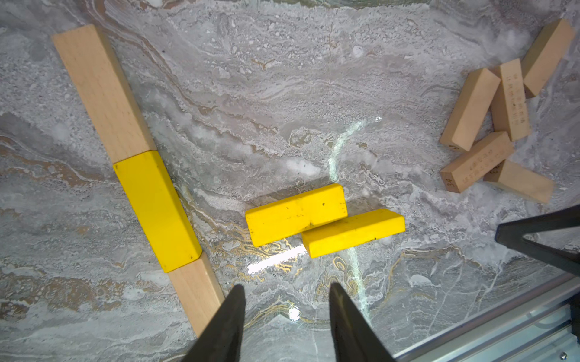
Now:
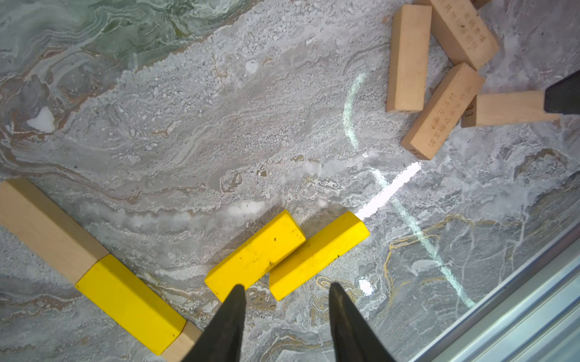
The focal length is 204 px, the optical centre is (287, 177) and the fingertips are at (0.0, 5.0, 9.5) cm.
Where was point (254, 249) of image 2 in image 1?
[302, 205]
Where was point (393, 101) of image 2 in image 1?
[450, 135]
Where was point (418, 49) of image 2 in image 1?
[481, 105]
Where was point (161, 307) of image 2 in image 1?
[187, 226]
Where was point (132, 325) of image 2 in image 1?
[153, 230]
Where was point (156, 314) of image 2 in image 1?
[184, 229]
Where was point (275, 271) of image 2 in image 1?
[309, 233]
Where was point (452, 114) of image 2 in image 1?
[486, 165]
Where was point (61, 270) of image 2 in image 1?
[106, 141]
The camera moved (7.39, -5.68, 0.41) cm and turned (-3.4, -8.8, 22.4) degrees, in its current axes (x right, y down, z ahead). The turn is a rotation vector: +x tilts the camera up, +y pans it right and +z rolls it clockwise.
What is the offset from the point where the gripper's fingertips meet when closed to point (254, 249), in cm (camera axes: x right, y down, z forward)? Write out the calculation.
Match in image 1: (302, 205)
Lens distortion: small
With the camera's turn undone = (302, 205) rotated by (3.4, 8.8, -22.4) degrees = (341, 179)
Disparity in x = 341 - 254 = 87 px
Pixels from centre = 341 - 287 = 54 px
Depth = (focal length × move right - pixels from centre × move ahead) / disparity = (204 × 7.39 - 54 × 0.41) / 87 = (1507.56 - 22.14) / 87 = 1485.42 / 87 = 17.1 cm
Right of the camera ≈ -2.8 cm
Down from the camera ≈ 5.7 cm
Offset = (right, down, depth) - fingertips = (-2.8, 5.7, 17.1) - (0.0, 5.0, 9.5) = (-2.8, 0.7, 7.6) cm
Between the fingers? no
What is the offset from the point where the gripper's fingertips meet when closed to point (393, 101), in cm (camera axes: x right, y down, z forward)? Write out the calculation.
Match in image 1: (450, 135)
Lens distortion: small
With the camera's turn undone = (450, 135) rotated by (3.4, 8.8, -22.4) degrees = (476, 39)
Disparity in x = 476 - 393 = 83 px
Pixels from centre = 476 - 287 = 189 px
Depth = (focal length × move right - pixels from centre × move ahead) / disparity = (204 × 7.39 - 189 × 0.41) / 83 = (1507.56 - 77.49) / 83 = 1430.07 / 83 = 17.2 cm
Right of the camera ≈ 8.9 cm
Down from the camera ≈ -6.0 cm
Offset = (right, down, depth) - fingertips = (8.9, -6.0, 17.2) - (0.0, 5.0, 9.5) = (8.9, -11.0, 7.7) cm
Between the fingers? no
